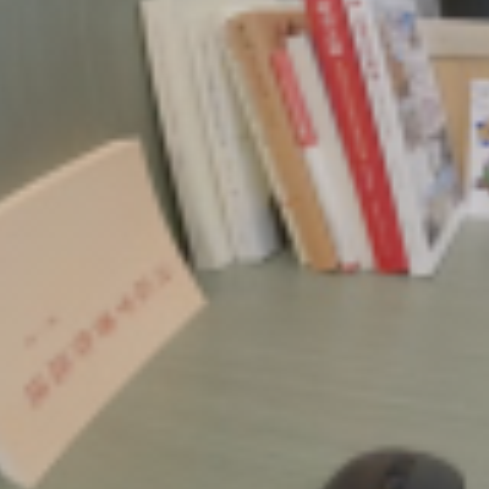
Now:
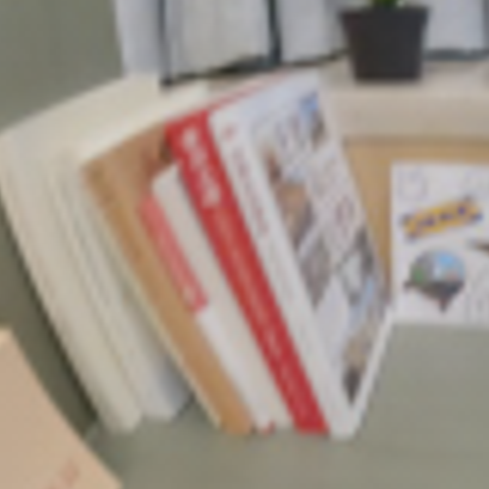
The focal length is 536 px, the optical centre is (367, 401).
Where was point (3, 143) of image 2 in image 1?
[155, 3]
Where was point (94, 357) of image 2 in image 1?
[200, 193]
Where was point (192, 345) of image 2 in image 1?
[295, 179]
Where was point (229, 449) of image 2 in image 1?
[312, 282]
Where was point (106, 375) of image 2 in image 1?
[207, 212]
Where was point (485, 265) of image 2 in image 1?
out of view
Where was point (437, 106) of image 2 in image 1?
out of view
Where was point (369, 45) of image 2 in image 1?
out of view
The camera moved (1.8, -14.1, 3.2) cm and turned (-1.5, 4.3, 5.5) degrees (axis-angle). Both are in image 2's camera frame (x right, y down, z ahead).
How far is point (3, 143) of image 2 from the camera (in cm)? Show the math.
In image 1: (155, 3)
Lens distortion: too large to triangulate
Depth ~ 25.6 cm
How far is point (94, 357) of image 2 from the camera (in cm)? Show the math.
In image 1: (200, 193)
Lens distortion: too large to triangulate
Depth ~ 37.4 cm
